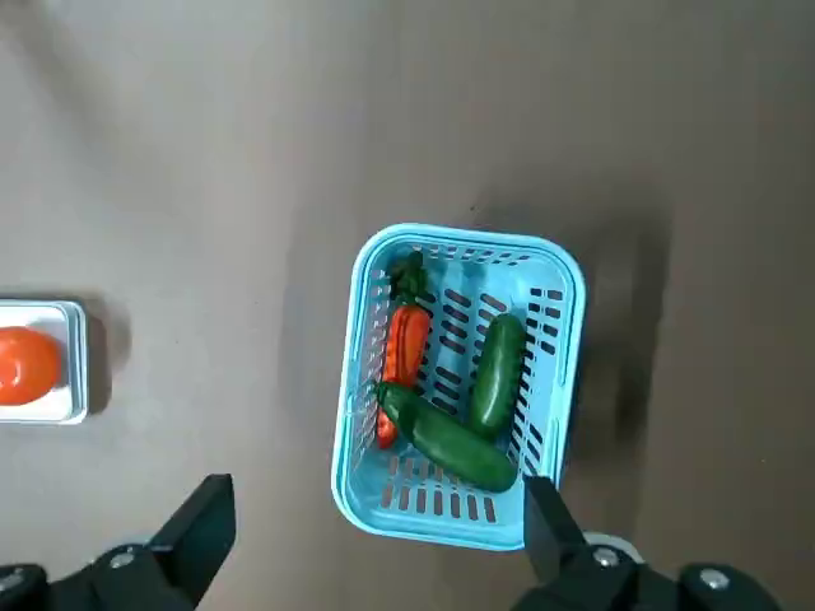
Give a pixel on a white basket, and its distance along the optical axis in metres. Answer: The camera can't see the white basket from here.
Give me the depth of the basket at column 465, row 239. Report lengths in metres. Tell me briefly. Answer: Estimated at 0.416 meters.
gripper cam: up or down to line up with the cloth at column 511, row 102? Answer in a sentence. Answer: I don't see the cloth anywhere in the frame.
